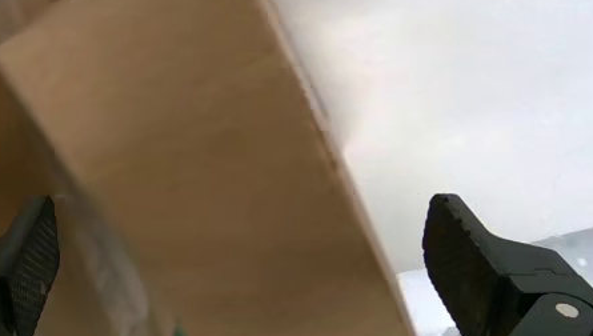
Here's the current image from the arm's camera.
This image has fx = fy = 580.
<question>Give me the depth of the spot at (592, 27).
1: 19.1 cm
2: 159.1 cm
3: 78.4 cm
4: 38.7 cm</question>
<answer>4: 38.7 cm</answer>
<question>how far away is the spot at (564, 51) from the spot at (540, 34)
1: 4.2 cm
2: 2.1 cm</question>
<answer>2: 2.1 cm</answer>
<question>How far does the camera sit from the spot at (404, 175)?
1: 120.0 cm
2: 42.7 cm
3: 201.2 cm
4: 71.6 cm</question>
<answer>2: 42.7 cm</answer>
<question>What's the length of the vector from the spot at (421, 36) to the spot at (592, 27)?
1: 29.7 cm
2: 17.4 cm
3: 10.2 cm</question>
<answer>3: 10.2 cm</answer>
